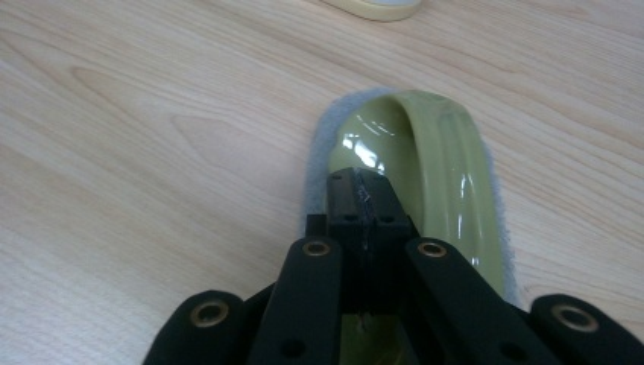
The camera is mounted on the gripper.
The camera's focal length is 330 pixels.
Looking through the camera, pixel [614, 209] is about 16.4 centimetres away.
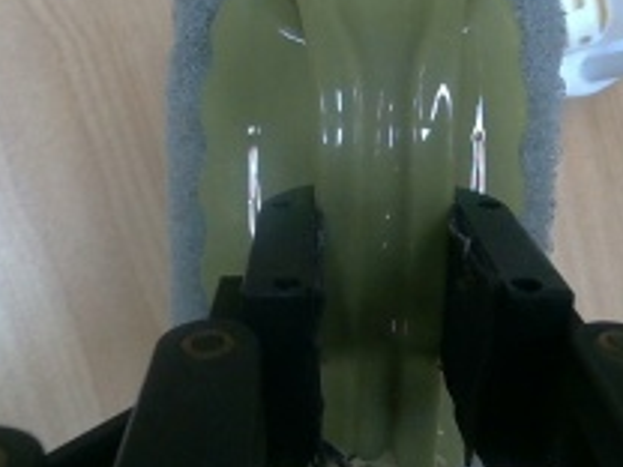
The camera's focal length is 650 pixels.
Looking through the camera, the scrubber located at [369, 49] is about 9.4 centimetres away.
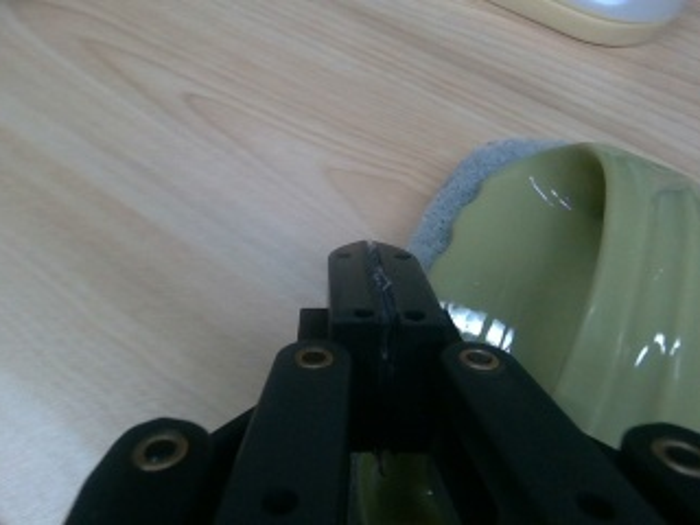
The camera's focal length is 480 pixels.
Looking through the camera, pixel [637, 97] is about 19.2 centimetres away.
